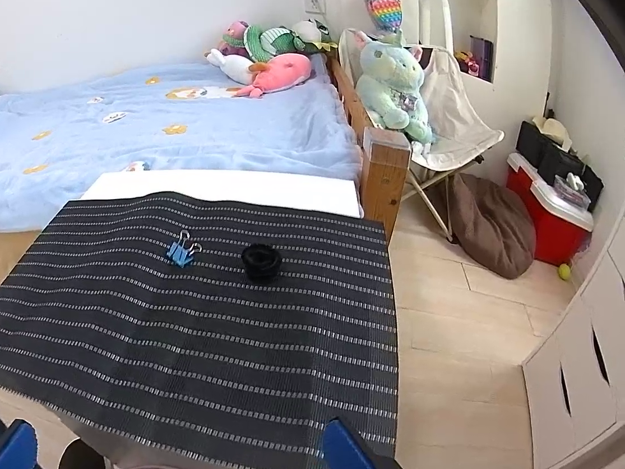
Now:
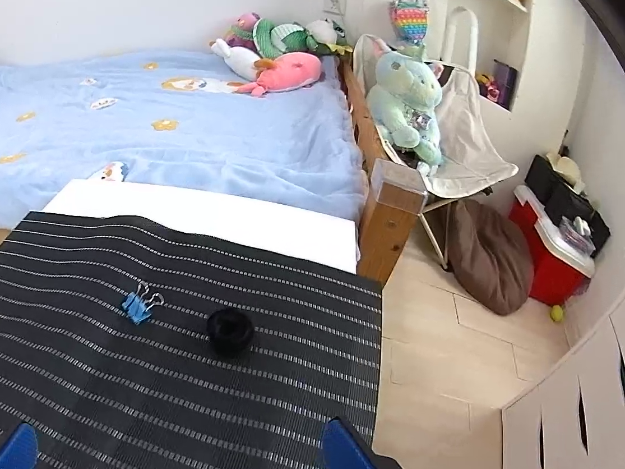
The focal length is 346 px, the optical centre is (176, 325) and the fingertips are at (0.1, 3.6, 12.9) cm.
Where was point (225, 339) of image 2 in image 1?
[258, 266]
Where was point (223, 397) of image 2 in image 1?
[264, 311]
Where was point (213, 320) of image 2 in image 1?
[246, 254]
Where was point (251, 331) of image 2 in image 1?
[279, 260]
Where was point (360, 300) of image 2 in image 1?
[367, 236]
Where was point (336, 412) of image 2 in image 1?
[361, 315]
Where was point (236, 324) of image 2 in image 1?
[266, 255]
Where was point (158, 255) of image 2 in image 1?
[191, 218]
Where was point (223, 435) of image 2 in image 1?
[269, 338]
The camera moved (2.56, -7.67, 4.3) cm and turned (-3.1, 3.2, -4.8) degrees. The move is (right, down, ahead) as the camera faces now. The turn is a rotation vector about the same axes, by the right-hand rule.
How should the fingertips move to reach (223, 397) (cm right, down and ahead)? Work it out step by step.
Same point in image 1: (264, 311)
Lens distortion: small
Without the rotation = (264, 311) rotated by (3.1, -3.2, 4.8) degrees = (246, 299)
Parallax in y = 299 - 397 = -98 px
Pixels from centre = 299 - 325 = -26 px
Depth = (focal length * move down - pixels from centre * move ahead) / parallax = (346 * (-7.67) - (-26) * 4.3) / (-98) = (-2653.82 - (-111.8)) / (-98) = -2542.02 / (-98) = 25.9 cm
Right of the camera = (x - centre x) * depth / focal length = (223 - 176) * 25.9 / 346 = 3.5 cm
Down from the camera = (y - centre y) * depth / focal length = (397 - 325) * 25.9 / 346 = 5.4 cm
Offset = (right, down, depth) - fingertips = (3.5, 5.4, 25.9) - (0.1, 3.6, 12.9) = (3.4, 1.8, 13.0) cm
Between the fingers? no
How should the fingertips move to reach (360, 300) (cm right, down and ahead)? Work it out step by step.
Same point in image 1: (367, 236)
Lens distortion: too large to triangulate
Depth ~ 29.4 cm
Right of the camera ~ 17.4 cm
Down from the camera ~ -2.3 cm
Offset = (right, down, depth) - fingertips = (17.4, -2.3, 29.4) - (0.1, 3.6, 12.9) = (17.3, -5.9, 16.5) cm
Between the fingers? no
